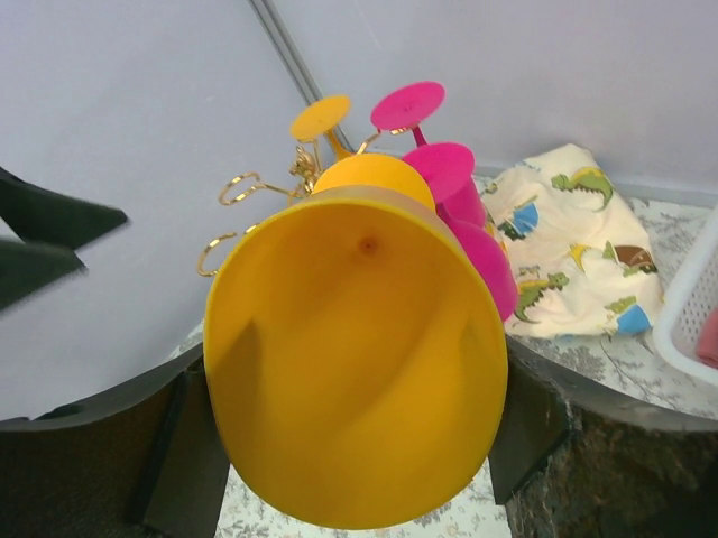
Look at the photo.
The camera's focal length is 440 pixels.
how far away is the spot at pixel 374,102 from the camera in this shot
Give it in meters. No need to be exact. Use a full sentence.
From the viewpoint of this photo, the spot at pixel 374,102 is 0.86 m away.
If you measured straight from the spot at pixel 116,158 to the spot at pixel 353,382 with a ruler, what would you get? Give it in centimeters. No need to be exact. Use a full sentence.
The straight-line distance between the spot at pixel 116,158 and the spot at pixel 353,382 is 75 cm.
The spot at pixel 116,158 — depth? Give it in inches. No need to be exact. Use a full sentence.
From the viewpoint of this photo, the spot at pixel 116,158 is 29 in away.
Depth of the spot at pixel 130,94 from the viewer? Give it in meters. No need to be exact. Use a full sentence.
Along the camera's viewing axis, the spot at pixel 130,94 is 0.71 m out.
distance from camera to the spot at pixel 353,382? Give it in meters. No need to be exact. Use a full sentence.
The camera sees the spot at pixel 353,382 at a depth of 0.14 m.
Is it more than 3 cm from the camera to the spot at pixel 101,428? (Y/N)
Y
